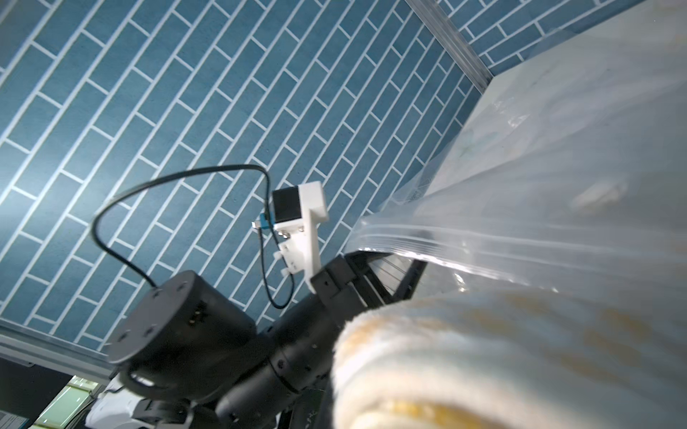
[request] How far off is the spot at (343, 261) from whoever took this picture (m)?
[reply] 0.174
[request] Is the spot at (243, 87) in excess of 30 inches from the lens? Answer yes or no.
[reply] No
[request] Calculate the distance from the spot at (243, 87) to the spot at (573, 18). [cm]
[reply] 67.1
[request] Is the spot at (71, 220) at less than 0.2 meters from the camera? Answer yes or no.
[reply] No
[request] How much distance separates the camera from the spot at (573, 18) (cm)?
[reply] 47.2
